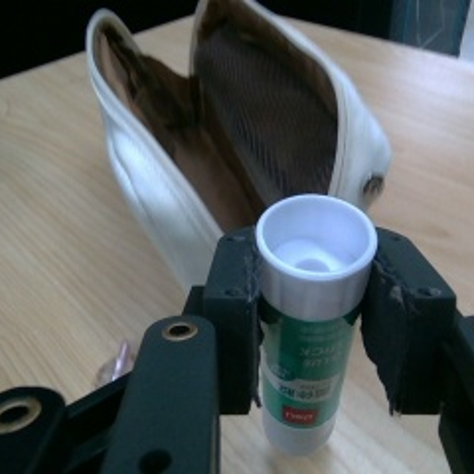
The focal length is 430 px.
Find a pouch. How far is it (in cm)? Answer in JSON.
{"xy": [251, 133], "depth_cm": 23.1}
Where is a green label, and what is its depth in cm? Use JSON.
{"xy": [307, 344], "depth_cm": 9.3}
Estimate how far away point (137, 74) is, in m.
0.297
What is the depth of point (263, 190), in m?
0.208
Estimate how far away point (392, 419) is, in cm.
17.2
